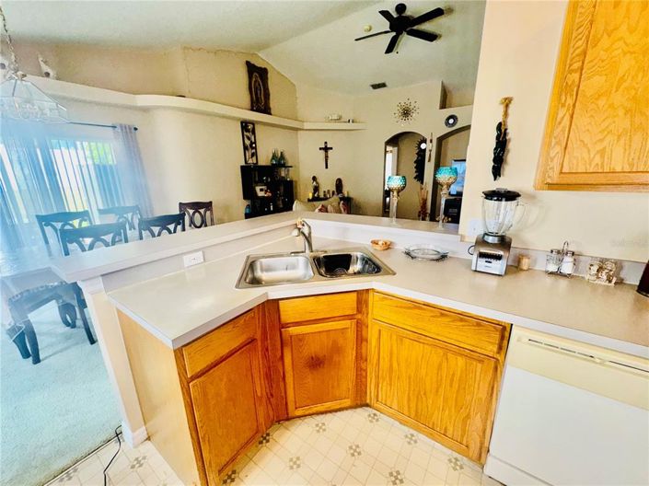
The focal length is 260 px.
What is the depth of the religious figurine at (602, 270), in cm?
126.8
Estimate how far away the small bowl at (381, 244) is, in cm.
190.4
